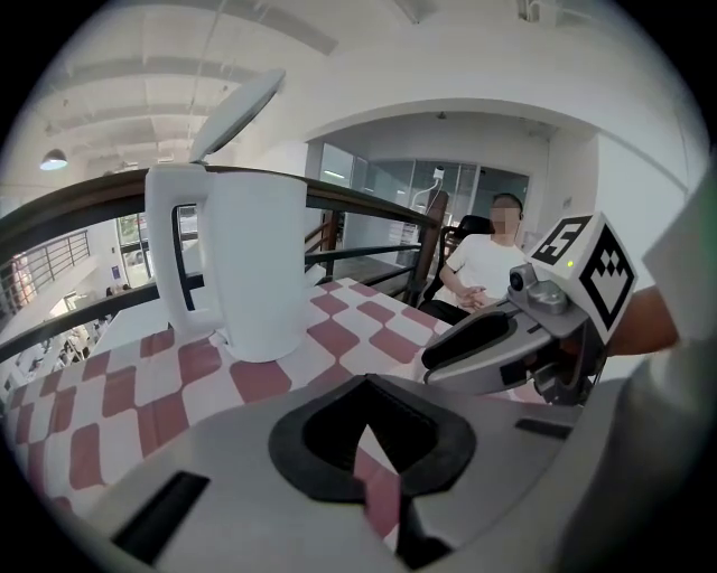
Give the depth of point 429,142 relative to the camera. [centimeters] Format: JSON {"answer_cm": 252.5}
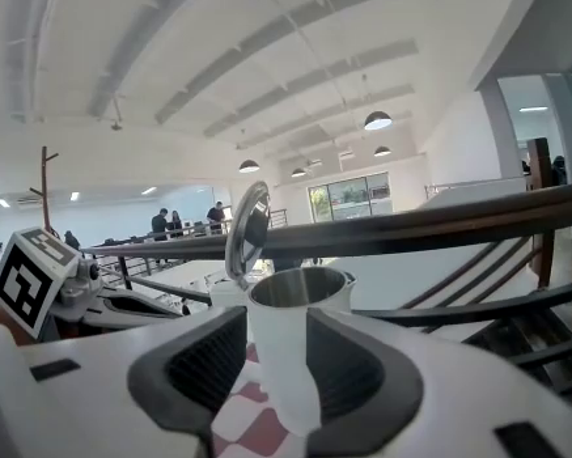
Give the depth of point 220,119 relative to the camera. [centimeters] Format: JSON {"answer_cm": 473.8}
